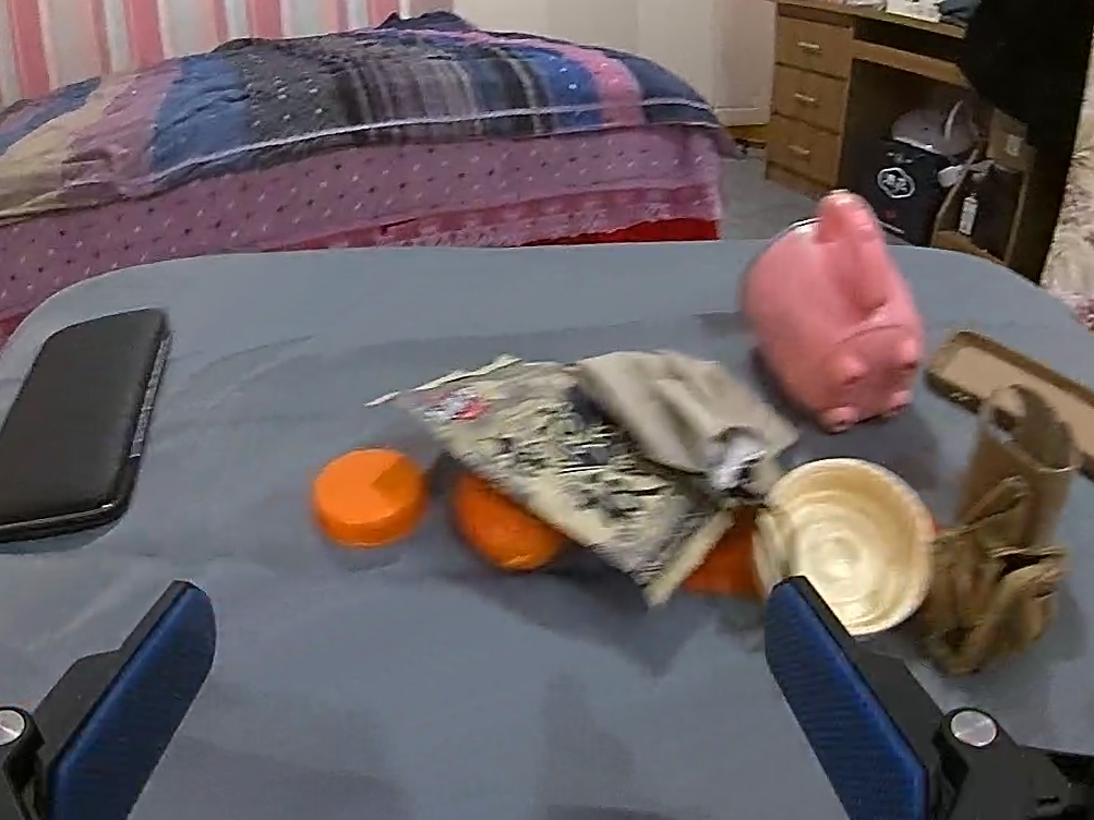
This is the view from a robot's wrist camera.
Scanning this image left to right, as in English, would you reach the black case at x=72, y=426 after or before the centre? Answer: before
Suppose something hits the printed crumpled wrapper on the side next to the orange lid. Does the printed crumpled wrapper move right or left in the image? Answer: right
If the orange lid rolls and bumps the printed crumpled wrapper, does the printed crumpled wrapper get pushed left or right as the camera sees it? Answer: right
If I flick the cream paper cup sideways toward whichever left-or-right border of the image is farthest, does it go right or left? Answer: left
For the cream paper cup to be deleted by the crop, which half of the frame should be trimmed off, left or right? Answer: right
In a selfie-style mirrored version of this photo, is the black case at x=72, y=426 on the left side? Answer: no
